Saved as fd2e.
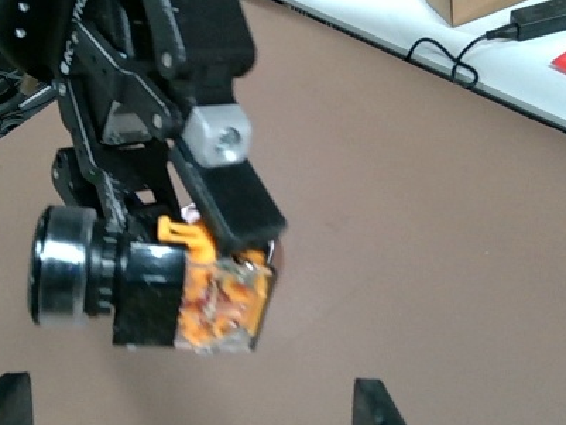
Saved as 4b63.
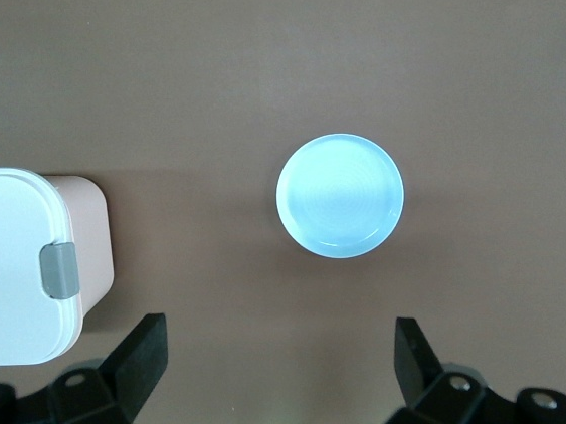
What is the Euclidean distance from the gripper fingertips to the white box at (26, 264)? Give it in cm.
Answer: My estimate: 41.6 cm.
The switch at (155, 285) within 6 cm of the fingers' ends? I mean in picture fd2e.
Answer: yes
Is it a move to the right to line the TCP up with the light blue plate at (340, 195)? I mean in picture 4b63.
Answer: yes
